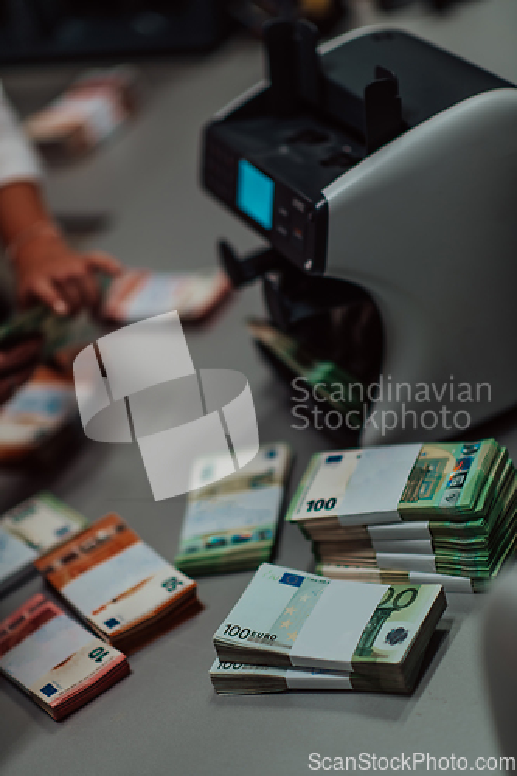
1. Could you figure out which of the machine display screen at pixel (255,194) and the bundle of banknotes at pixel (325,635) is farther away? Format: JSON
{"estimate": "machine display screen"}
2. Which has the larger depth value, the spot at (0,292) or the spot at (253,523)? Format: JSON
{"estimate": "spot at (0,292)"}
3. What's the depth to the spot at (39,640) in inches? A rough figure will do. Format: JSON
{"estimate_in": 35}
